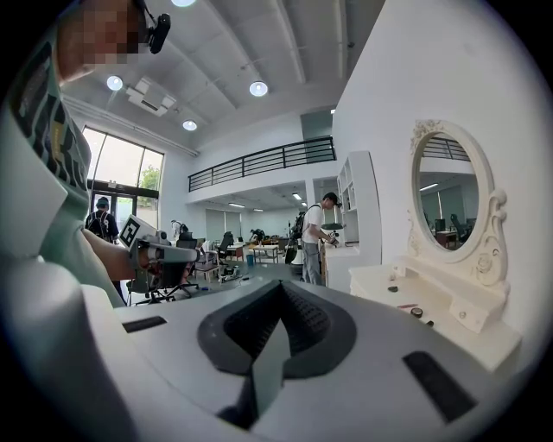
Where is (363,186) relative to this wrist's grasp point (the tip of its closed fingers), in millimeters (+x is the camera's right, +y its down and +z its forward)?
(889, -366, 1113)

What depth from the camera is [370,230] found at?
1.186 meters

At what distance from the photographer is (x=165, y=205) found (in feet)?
13.486

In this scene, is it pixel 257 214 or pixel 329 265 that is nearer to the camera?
pixel 329 265

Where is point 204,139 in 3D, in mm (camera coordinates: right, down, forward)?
(-3256, -3333, 4674)

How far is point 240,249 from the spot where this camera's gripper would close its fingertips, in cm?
454.5

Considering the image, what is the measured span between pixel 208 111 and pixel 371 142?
222.01 inches

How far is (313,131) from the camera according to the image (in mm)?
3980

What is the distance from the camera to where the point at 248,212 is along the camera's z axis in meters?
6.878

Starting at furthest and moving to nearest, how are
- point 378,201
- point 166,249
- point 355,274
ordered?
point 378,201, point 355,274, point 166,249

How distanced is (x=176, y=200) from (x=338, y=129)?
6.077 m

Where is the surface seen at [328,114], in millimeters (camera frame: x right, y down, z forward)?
(1765, -3687, 3816)

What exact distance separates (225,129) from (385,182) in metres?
5.551

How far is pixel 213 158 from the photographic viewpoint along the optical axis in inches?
182.19

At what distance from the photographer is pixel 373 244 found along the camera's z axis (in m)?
1.168

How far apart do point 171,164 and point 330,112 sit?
6.489m

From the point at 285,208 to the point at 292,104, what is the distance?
172.62 inches

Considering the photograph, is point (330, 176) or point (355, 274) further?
point (330, 176)

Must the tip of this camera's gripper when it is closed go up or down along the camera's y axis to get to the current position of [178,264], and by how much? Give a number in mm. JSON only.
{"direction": "down", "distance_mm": 43}

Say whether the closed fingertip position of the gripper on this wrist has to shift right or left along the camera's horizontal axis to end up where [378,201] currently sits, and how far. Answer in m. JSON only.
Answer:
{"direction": "right", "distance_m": 1.032}

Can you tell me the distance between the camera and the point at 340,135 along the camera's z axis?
234.9cm

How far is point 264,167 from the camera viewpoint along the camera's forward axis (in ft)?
13.013

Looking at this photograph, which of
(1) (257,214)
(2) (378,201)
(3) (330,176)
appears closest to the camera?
(2) (378,201)

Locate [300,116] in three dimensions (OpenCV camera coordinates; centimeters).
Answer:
(67.6, -329.4, 366.0)

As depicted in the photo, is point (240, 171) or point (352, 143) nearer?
point (352, 143)

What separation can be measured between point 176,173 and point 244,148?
313.5 cm

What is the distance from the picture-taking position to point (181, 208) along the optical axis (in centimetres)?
473.1
